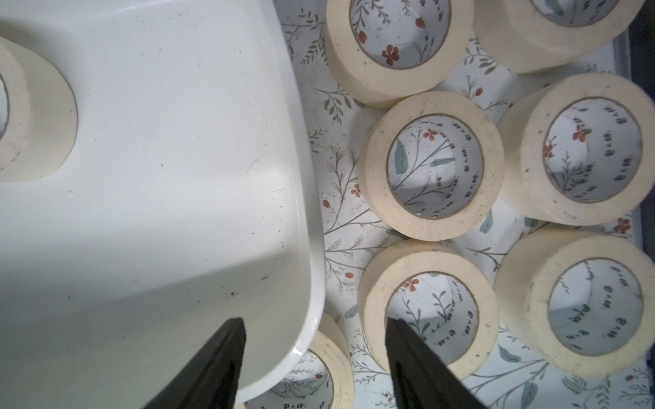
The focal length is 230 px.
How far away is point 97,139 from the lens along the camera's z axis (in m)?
0.220

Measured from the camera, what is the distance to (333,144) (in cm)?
22.5

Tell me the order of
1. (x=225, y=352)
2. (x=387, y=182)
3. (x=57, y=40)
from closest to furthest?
(x=225, y=352)
(x=387, y=182)
(x=57, y=40)

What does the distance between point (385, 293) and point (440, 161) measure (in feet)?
0.429

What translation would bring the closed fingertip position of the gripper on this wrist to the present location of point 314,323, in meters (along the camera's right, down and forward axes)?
(-0.003, 0.019, 0.046)

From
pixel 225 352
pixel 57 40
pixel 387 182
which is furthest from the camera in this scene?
pixel 57 40

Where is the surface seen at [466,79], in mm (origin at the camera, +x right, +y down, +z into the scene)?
(143, -110, 221)

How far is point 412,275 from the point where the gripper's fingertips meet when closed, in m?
0.128

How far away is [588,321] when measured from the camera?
0.227 metres

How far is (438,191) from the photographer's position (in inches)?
8.97

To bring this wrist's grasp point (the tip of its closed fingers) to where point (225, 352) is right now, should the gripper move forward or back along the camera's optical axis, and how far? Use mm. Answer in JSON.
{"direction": "back", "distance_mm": 20}

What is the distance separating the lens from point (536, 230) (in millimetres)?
227

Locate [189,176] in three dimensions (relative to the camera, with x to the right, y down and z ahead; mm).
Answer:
(-125, -23, 223)

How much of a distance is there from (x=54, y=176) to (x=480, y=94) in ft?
1.377

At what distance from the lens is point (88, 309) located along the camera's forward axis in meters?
0.230

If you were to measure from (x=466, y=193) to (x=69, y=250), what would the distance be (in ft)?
1.245

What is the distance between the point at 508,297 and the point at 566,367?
63 mm

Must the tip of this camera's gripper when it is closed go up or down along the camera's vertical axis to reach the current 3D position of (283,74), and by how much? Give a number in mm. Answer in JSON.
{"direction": "up", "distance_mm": 119}

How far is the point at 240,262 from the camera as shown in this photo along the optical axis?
0.228m

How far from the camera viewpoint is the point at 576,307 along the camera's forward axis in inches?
9.21

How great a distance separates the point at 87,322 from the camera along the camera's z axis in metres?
0.230

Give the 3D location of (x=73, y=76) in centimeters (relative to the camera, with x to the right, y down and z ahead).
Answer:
(-23.2, -11.0, 21.6)

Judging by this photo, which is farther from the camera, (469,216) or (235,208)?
(235,208)

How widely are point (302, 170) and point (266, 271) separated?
0.431 ft

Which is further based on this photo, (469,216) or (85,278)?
(85,278)

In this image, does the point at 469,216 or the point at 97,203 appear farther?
the point at 97,203

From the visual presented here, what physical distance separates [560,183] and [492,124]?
11.2 cm
